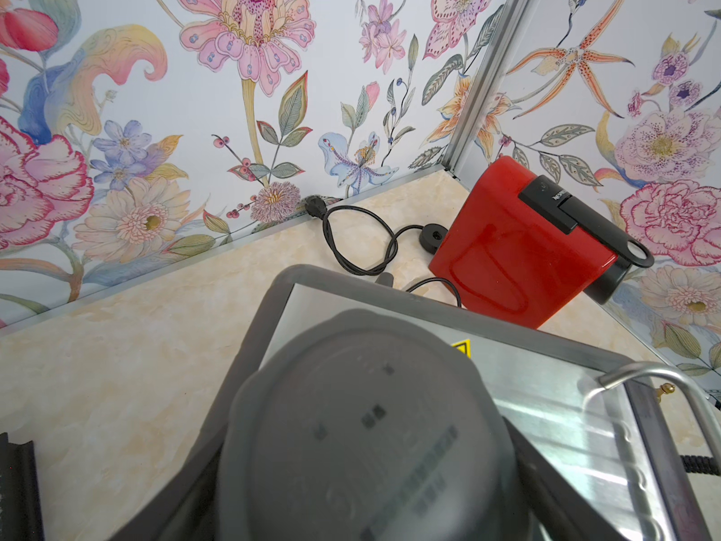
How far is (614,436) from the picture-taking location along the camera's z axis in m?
0.12

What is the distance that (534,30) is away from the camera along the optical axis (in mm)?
537

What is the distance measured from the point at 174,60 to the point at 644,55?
0.64 metres

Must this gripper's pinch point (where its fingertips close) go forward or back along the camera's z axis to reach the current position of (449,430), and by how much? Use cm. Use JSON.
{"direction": "back", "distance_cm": 2.9}

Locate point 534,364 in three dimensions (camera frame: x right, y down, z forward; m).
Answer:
(0.080, 0.040, 0.138)

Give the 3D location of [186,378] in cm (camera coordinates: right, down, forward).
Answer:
(-20.5, 11.9, 36.9)

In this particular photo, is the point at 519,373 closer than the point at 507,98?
Yes

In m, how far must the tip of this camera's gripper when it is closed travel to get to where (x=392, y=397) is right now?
0.04

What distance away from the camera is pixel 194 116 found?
35.5 cm

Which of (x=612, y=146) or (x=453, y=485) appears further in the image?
(x=612, y=146)

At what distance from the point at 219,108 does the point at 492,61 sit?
21.17 inches

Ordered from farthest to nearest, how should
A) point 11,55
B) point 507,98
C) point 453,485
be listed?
point 507,98, point 11,55, point 453,485

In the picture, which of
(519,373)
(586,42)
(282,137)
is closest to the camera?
(519,373)

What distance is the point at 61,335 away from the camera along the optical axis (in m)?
0.37

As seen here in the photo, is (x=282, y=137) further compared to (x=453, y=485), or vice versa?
(x=282, y=137)

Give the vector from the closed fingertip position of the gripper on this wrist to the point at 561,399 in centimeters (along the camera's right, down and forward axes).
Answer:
(8.4, 0.4, 3.4)

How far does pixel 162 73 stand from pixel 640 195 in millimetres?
716

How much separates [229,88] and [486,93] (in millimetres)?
531

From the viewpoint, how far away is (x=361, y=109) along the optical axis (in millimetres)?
497

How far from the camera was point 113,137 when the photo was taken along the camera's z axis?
322mm

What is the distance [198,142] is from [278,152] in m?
0.11

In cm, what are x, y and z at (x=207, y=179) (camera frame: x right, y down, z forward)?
(-20.7, -11.6, 41.6)

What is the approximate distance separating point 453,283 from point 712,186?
404mm

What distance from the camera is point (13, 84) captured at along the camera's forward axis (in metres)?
0.26

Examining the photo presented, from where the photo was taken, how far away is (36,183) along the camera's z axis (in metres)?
0.31

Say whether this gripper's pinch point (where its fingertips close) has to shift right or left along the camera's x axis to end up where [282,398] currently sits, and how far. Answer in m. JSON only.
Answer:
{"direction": "left", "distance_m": 0.021}

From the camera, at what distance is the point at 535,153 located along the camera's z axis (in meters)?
0.61
